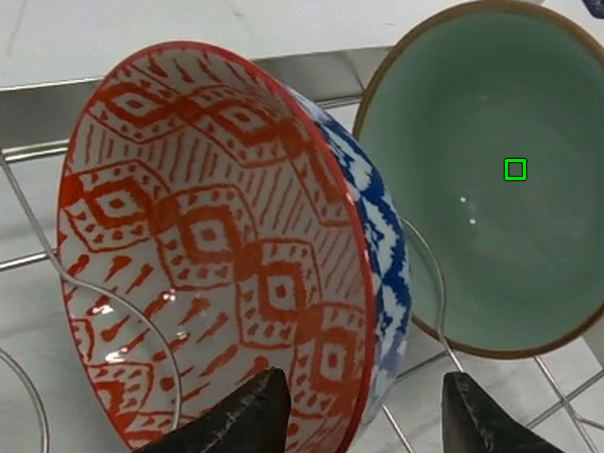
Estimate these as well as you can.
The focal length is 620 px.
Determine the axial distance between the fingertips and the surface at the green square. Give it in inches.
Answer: 4.0 inches
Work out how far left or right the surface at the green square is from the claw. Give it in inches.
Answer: 2.0 inches to the right
